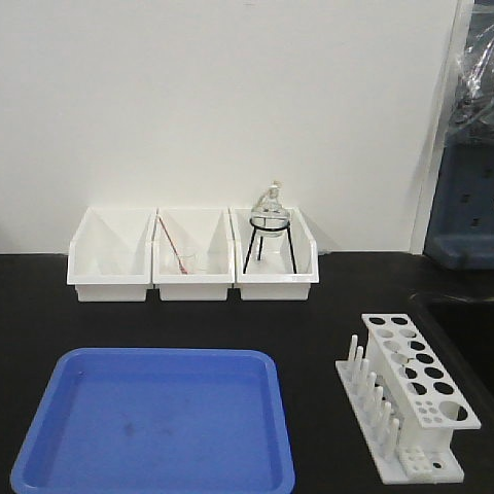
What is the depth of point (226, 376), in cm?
78.9
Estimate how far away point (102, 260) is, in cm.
112.2
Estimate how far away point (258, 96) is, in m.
1.033
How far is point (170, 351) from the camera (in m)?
0.794
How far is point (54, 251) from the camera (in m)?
1.162
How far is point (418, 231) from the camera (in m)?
1.153
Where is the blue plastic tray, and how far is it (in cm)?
(99, 410), 72.7 cm
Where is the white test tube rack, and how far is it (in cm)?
(411, 402), 61.7 cm
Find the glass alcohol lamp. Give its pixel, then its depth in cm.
(270, 218), 101.6 cm
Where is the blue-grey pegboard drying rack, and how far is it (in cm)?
(486, 157), 105.9 cm
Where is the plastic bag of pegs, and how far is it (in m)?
(493, 106), 0.961 m
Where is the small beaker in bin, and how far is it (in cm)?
(181, 261), 107.4 cm
